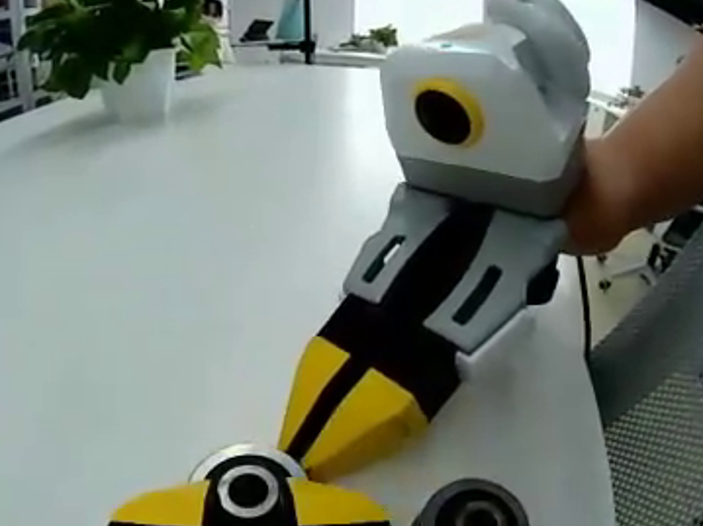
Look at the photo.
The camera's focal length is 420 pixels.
Prompt: The point at x=108, y=478 and the point at x=420, y=175: distance (inches)?
Response: Roughly 7.0 inches.

Prompt: The point at x=496, y=425 and the point at x=461, y=466: distance (inches)?
Response: Roughly 1.2 inches.

Prompt: The point at x=284, y=34 and the point at x=288, y=143: distance (inches)?
Response: Roughly 62.7 inches.

Prompt: I'd like the distance from the camera to the point at x=24, y=90. [inches]
Response: Roughly 65.1 inches.

Prompt: Answer this for the image: the point at x=108, y=478 closer to the camera than the point at x=496, y=425? Reply YES or NO.
Response: YES.

Prompt: how far away is the point at x=420, y=175 from the camera in this shot
[inches]
Response: Roughly 6.9 inches.

Prompt: How far into the scene is the point at x=461, y=466, counting from the camera (inches)?
Response: Roughly 6.0 inches.

